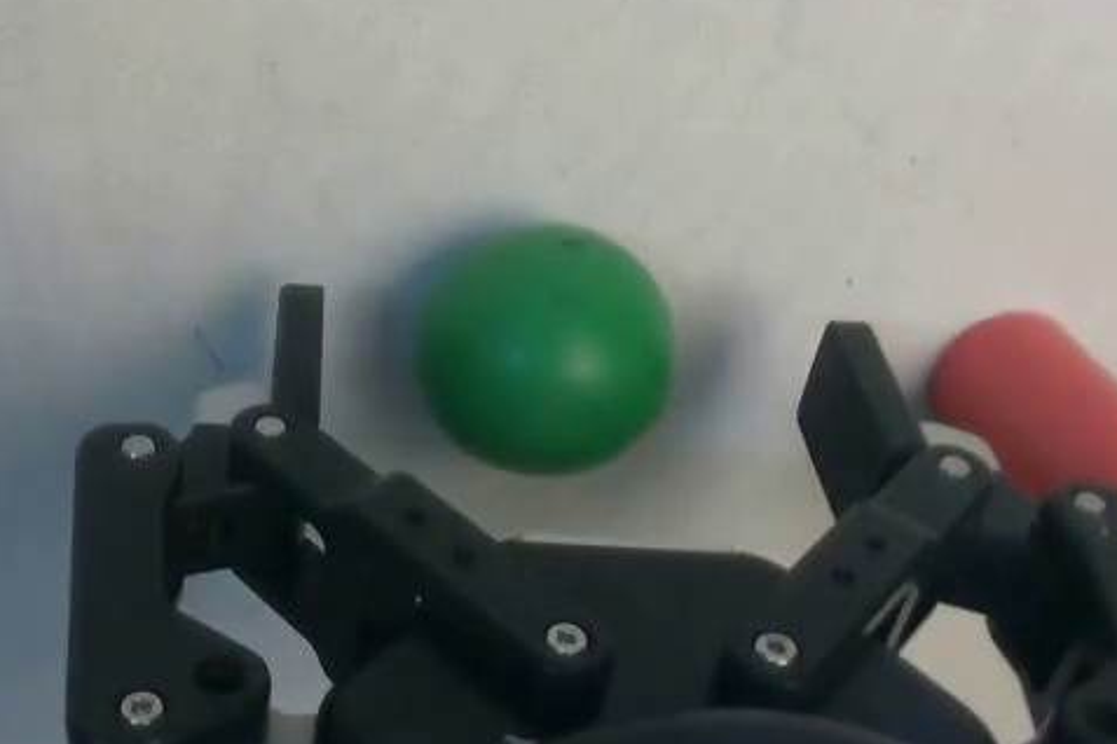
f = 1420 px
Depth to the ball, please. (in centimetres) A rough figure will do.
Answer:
23 cm.
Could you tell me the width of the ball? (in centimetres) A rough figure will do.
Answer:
4 cm.
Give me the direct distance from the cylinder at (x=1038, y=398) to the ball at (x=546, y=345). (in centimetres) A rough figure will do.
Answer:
10 cm.
